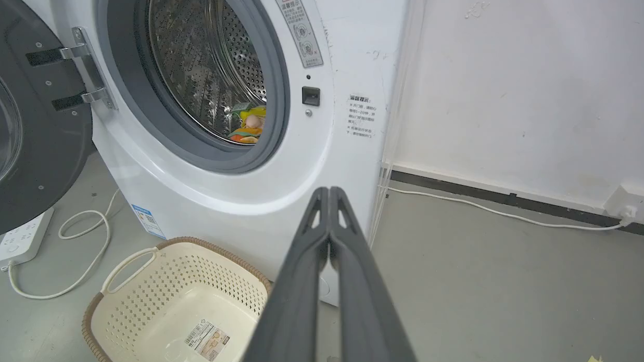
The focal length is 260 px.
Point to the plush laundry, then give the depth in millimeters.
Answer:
(248, 126), 583 millimeters

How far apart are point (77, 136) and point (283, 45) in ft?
1.403

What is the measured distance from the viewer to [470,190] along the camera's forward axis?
2.786 ft

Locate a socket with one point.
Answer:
(628, 205)

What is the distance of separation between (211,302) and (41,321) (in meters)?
0.395

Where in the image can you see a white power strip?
(20, 239)

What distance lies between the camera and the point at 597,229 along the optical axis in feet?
2.429

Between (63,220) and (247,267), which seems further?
(63,220)

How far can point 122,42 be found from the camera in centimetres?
40.3

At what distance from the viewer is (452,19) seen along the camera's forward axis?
2.025 ft

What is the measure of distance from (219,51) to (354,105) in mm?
462

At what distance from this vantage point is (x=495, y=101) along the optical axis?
684 millimetres

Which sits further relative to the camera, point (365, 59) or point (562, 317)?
point (562, 317)

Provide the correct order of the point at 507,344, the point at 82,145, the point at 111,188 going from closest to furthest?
the point at 82,145 < the point at 507,344 < the point at 111,188

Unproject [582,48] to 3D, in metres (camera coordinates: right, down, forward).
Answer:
(0.605, -0.309, 0.554)

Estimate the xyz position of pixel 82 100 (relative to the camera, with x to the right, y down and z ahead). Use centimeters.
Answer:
(-41.8, -14.0, 42.9)

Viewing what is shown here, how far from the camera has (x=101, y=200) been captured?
0.880m

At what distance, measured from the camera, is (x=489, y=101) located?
68.9 cm

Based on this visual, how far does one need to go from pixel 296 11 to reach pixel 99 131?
19.58 inches

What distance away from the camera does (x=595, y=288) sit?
60.3cm
